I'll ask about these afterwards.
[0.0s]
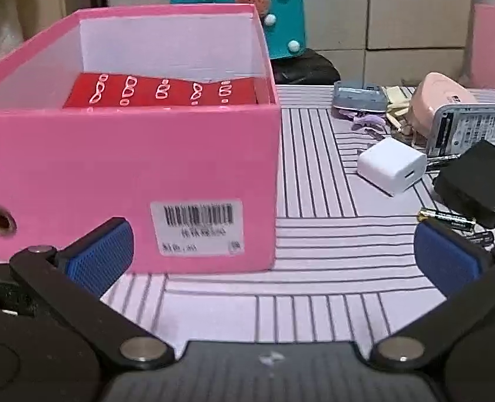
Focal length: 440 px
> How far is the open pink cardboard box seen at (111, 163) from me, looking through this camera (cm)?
Approximately 23cm
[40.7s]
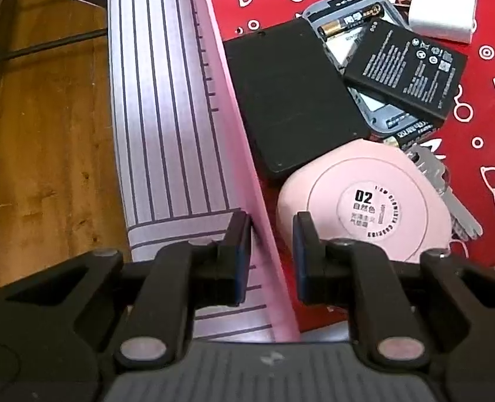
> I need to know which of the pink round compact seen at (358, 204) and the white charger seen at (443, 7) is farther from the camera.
The white charger
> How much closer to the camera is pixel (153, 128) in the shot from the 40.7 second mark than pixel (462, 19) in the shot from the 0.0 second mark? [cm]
89cm
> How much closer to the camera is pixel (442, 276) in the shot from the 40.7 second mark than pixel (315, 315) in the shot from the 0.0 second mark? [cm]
16cm
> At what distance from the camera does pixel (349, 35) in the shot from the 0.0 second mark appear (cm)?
Approximately 115cm
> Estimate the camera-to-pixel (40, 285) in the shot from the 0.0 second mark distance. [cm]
Approximately 8cm
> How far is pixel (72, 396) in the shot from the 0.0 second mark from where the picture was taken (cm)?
Approximately 5cm
